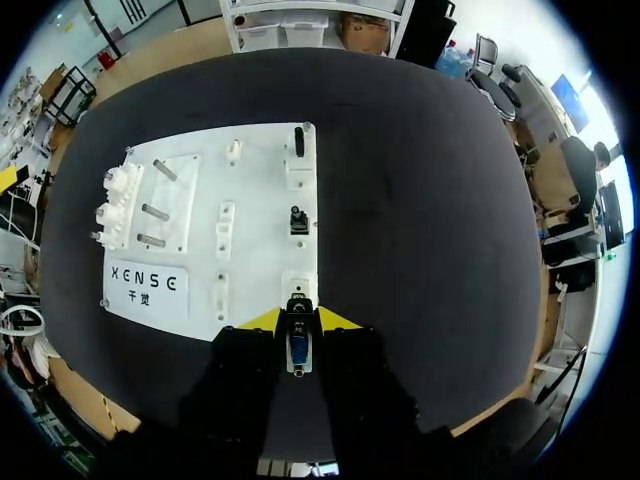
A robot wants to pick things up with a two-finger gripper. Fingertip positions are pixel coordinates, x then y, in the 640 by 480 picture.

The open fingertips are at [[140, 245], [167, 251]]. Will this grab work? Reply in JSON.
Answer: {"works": false, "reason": "off_balance"}

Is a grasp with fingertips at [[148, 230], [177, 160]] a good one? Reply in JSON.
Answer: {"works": true}

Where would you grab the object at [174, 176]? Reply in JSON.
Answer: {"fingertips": [[151, 199], [165, 263]]}

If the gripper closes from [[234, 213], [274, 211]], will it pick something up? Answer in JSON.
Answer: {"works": false, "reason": "misses"}

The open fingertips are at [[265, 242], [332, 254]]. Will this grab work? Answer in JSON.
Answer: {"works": false, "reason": "slips"}

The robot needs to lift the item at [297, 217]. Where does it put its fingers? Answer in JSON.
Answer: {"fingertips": [[279, 226], [321, 227]]}

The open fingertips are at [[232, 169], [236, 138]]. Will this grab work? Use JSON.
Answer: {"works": true}

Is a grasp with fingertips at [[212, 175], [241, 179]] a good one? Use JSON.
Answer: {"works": false, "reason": "misses"}

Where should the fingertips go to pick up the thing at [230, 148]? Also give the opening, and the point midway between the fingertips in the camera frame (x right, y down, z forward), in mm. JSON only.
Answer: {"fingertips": [[222, 151], [249, 154]], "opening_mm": 35, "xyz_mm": [-84, -94, 222]}

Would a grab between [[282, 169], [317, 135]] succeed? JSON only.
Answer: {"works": true}

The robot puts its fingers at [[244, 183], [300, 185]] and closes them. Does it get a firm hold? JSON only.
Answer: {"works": false, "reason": "misses"}

